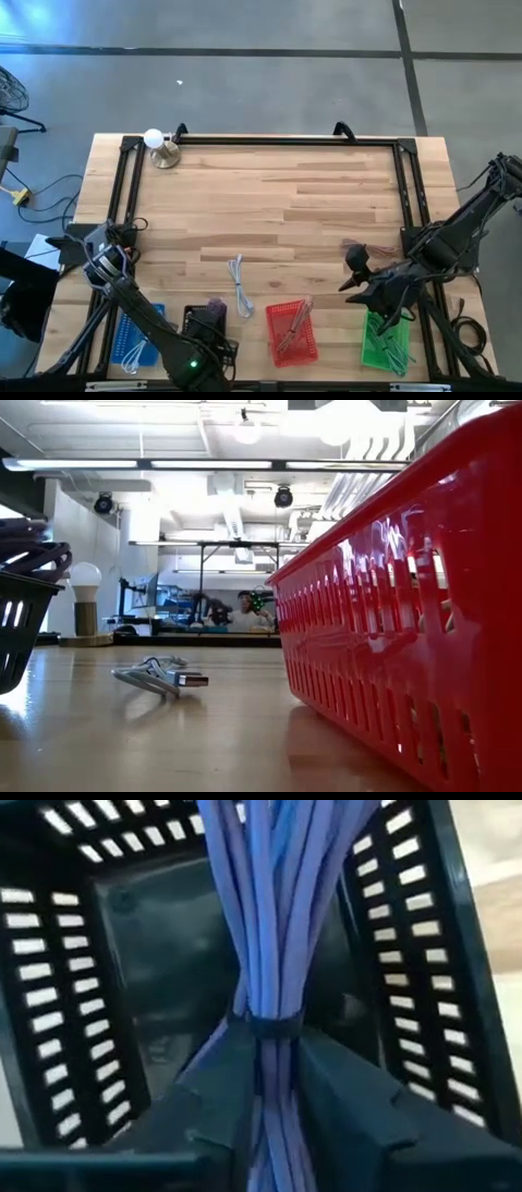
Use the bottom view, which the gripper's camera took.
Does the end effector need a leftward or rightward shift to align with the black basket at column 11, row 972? left
